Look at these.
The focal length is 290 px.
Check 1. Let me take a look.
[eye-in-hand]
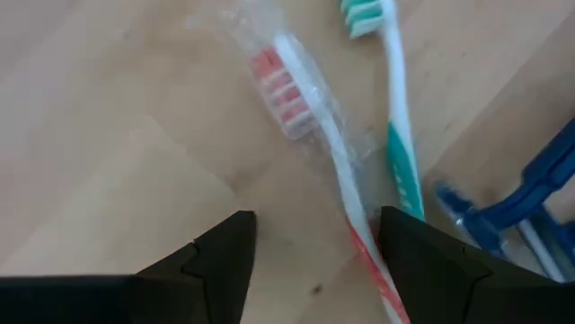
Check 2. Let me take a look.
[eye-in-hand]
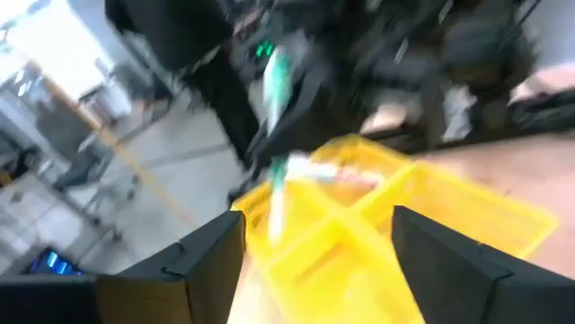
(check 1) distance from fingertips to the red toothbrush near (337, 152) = 25 mm
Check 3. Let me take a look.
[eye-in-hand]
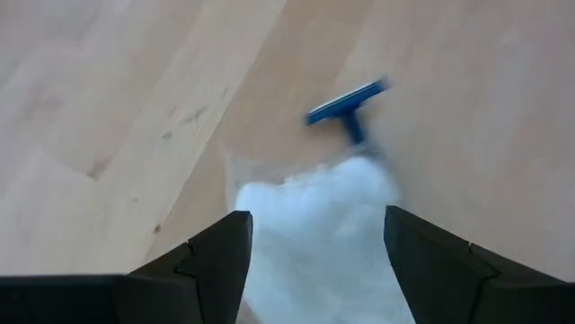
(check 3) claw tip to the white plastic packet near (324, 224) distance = 16 mm
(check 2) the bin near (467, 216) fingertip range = 283 mm
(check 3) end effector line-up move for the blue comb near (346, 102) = right: 17 mm and up: 35 mm
